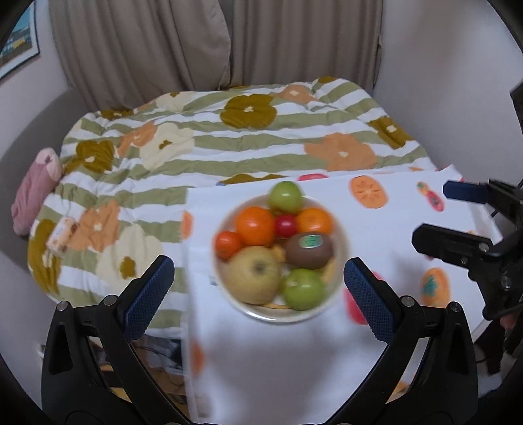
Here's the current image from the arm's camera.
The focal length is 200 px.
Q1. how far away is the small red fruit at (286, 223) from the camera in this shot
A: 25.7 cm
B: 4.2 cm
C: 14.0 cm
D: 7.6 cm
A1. A

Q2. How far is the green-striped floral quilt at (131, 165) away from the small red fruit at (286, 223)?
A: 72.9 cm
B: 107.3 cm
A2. A

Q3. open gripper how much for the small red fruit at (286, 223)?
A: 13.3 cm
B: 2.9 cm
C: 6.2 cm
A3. B

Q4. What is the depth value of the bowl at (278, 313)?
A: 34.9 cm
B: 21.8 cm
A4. B

